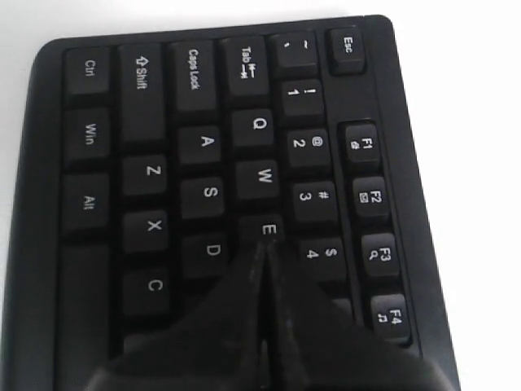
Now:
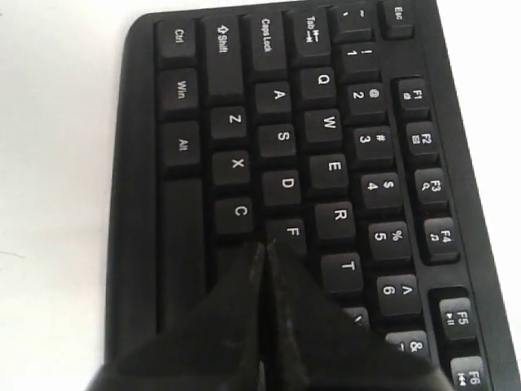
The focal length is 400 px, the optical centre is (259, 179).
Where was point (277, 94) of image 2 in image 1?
[204, 141]
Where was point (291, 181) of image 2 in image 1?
[218, 248]
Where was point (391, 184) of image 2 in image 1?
[333, 251]
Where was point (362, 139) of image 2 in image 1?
[302, 197]
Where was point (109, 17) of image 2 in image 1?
[17, 40]
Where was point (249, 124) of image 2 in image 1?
[170, 177]
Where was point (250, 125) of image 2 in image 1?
[171, 178]
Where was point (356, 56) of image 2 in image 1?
[298, 96]
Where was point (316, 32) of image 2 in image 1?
[252, 66]
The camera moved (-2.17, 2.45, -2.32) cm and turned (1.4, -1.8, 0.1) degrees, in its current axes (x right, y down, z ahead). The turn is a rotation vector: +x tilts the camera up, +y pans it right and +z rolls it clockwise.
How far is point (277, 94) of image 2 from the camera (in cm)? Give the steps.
In image 1: (204, 141)
Lens distortion: small
With the camera's turn undone = (204, 141) rotated by (-1.4, 1.8, -0.1) degrees = (217, 151)
Shift in x = 217 − 277 = -60 px
Pixels from centre = 217 − 259 = -42 px
Depth = (focal length × move right − pixels from centre × move ahead) ÷ shift = (400 × (-2.17) − (-42) × (-2.32)) ÷ (-60) = (-868 − 97.44) ÷ (-60) = -965.44 ÷ (-60) = 16.1 cm
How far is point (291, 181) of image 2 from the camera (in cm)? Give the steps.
In image 1: (218, 248)
Lens distortion: small
With the camera's turn undone = (218, 248) rotated by (-1.4, 1.8, -0.1) degrees = (231, 258)
Shift in y = 258 − 181 = 77 px
Pixels from centre = 258 − 179 = 79 px
Depth = (focal length × move down − pixels from centre × move ahead) ÷ shift = (400 × 2.45 − 79 × (-2.32)) ÷ 77 = (980 − (-183.28)) ÷ 77 = 1163.28 ÷ 77 = 15.1 cm
